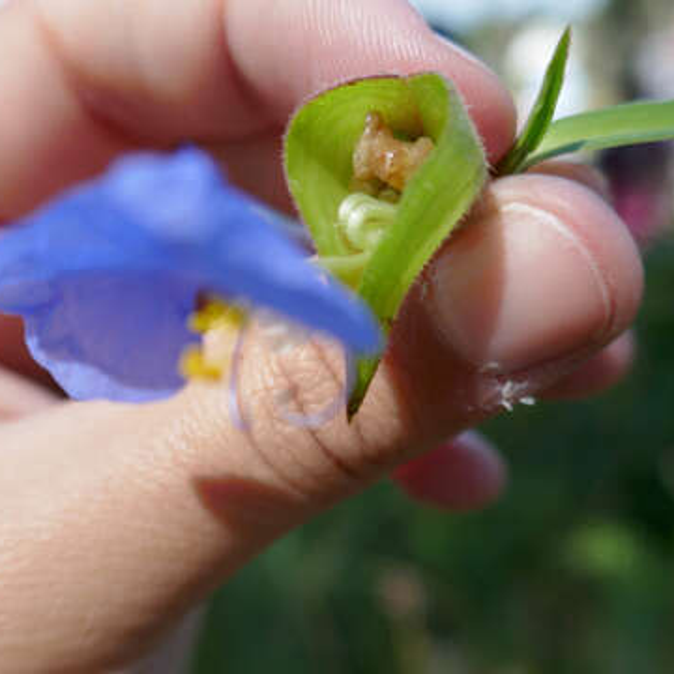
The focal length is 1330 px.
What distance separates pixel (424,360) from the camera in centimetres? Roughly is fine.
10 cm

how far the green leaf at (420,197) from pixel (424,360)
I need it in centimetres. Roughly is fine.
2 cm

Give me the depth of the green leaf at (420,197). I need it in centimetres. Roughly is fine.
9 cm

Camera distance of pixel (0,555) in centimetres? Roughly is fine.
12 cm

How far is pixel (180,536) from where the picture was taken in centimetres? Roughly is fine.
12 cm

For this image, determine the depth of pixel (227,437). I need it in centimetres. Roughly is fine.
11 cm

